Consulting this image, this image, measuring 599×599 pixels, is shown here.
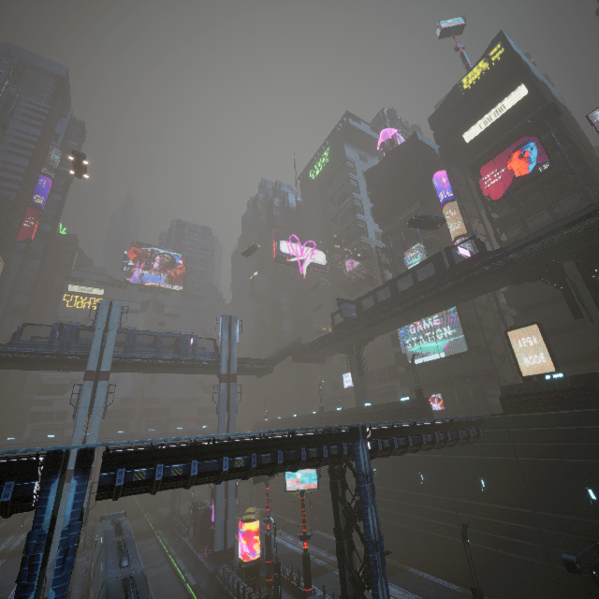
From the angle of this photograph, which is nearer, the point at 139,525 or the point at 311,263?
the point at 139,525

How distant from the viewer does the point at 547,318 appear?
29.8 meters

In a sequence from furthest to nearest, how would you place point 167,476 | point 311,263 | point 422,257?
point 311,263, point 422,257, point 167,476

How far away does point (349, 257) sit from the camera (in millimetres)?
66938

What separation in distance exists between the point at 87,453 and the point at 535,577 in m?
27.8

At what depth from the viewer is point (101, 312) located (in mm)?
33625

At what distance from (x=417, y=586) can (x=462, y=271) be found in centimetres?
2605

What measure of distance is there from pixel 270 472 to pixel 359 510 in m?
6.36

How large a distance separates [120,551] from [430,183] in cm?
5556

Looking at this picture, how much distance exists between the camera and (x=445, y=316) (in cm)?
3906

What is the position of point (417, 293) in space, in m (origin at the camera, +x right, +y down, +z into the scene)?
(12.22, -0.63, 30.92)

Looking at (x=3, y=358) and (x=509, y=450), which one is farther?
(x=3, y=358)

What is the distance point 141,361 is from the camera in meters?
35.0

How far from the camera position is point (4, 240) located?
2980 inches

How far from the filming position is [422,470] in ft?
90.5

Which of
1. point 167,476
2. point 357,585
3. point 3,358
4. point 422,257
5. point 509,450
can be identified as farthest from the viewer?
point 422,257

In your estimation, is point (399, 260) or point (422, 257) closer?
point (422, 257)

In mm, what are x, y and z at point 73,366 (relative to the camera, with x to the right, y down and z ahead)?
(-24905, 7373, 33000)

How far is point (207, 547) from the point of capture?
3541 centimetres

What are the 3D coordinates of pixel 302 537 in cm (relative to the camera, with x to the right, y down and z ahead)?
(24, 1717, 2159)

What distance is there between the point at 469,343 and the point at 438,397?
807 centimetres

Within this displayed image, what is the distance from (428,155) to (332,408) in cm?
5019

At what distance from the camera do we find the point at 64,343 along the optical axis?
3181 cm
